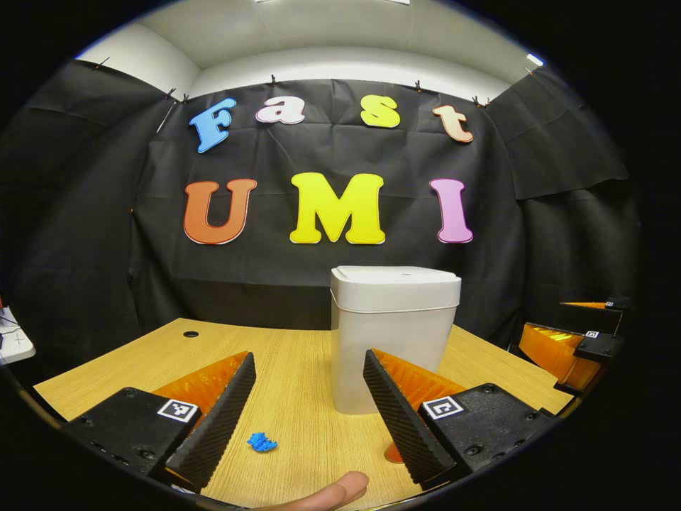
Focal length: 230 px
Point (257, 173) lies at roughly 29.3 inches from the camera.
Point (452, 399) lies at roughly 2.8 inches from the camera.
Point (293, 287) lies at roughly 29.4 inches from the camera.
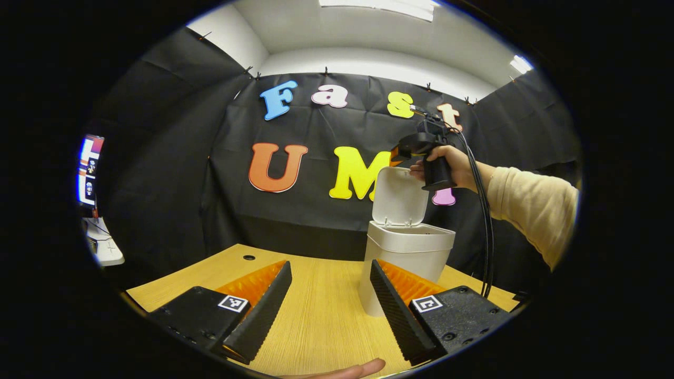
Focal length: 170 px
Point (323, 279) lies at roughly 20.7 inches from the camera.
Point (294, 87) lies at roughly 31.8 inches from the camera.
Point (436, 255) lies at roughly 10.9 inches from the camera.
